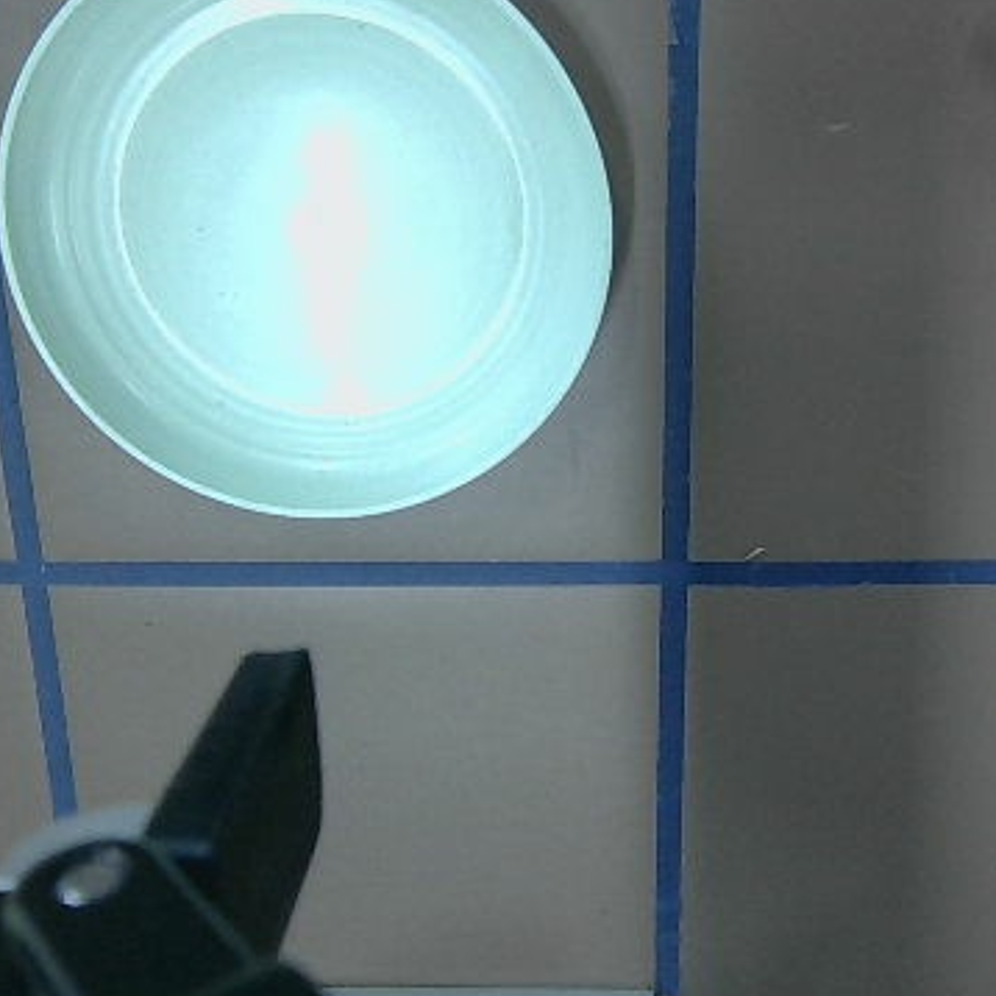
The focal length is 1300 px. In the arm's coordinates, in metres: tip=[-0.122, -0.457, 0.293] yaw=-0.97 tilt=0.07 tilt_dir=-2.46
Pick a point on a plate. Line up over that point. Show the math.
Plate: pixel (301, 185)
Going straight down, the gripper lands at: (659, 229)
Error right in the image ≈ -0.118 m
Error up in the image ≈ 0.018 m
Image right, in the arm's axes = (cos(yaw), sin(yaw)) = (cos(-0.97), sin(-0.97)) = (0.565, -0.825)
Image up, in the arm's axes = (-sin(yaw), cos(yaw)) = (0.825, 0.565)
Move = error right · image right + error up · image up = -0.118 · (0.565, -0.825) + 0.018 · (0.825, 0.565) = (-0.052, 0.108) m
Goal = tip + move = (-0.122, -0.457) + (-0.052, 0.108) = (-0.174, -0.349) m
Distance to move = √((-0.052)² + 0.108²) = 0.120 m
Lined up to begin with (within 0.02 m)? 0.120 ≥ 0.02, so no
